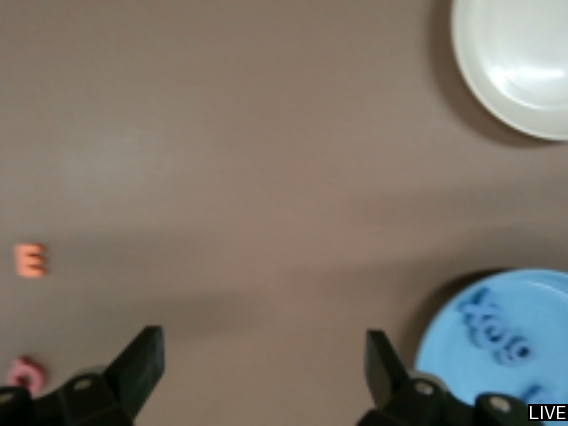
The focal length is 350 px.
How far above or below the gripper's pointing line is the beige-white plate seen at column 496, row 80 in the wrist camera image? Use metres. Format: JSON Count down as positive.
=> {"down_m": -0.170}
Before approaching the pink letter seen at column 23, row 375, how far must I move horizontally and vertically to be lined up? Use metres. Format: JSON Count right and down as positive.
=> {"right_m": -0.256, "down_m": 0.114}
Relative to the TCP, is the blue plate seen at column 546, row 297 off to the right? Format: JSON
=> {"result": true}
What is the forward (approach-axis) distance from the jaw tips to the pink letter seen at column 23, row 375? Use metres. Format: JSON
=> {"result_m": 0.171}
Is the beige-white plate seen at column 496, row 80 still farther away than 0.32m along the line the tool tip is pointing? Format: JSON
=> {"result": false}
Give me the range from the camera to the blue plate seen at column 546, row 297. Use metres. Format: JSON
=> {"result_m": 0.318}
